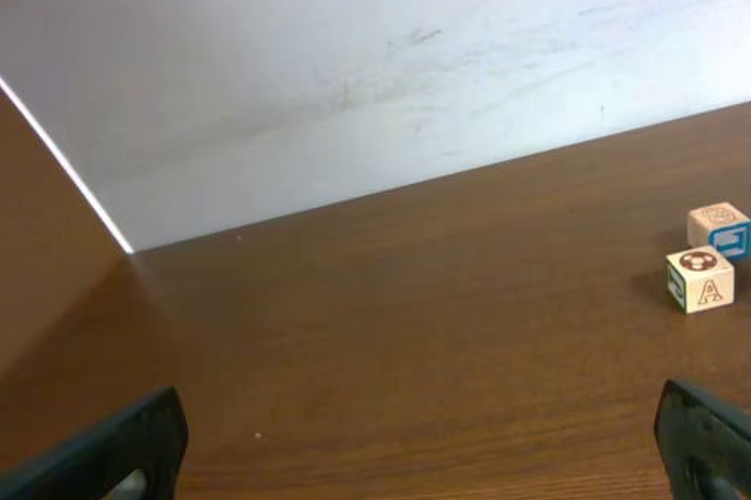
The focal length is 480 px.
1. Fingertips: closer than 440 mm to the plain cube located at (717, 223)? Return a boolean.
True
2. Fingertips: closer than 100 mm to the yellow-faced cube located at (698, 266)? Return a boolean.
False
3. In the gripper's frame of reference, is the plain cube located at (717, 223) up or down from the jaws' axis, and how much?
67 mm down
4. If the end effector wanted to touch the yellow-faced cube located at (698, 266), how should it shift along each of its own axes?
176 mm right / 79 mm down / 198 mm forward
